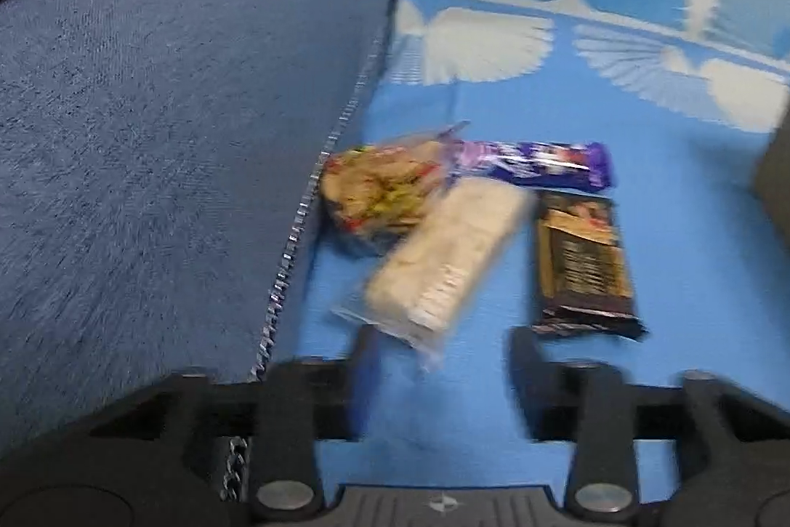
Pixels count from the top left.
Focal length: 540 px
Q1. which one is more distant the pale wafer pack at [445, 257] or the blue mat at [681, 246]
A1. the blue mat

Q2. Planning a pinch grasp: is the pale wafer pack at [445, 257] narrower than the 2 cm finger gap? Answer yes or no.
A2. no

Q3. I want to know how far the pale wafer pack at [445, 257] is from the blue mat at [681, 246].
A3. 16.3 cm

